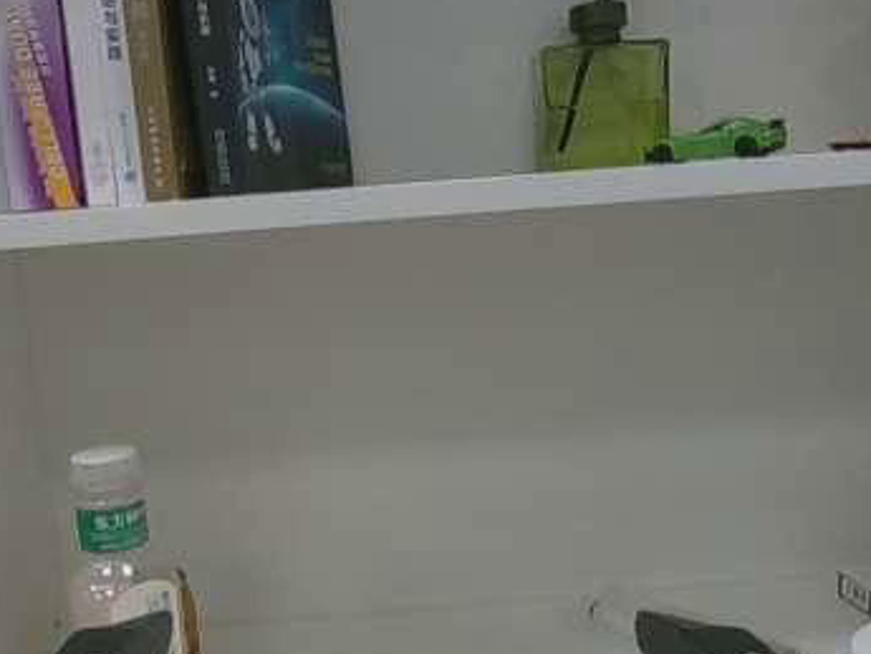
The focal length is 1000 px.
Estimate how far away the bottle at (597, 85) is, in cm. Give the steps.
True size ≈ 9.0 cm
Edges: (539, 85), (667, 85)
Apparent size = 667 - 539 = 128 px
Depth = focal length * true size / apparent size = 1000 * 9.0 / 128 = 70.3 cm
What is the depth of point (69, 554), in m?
0.698
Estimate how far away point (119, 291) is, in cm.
76.3
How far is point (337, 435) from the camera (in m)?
0.790
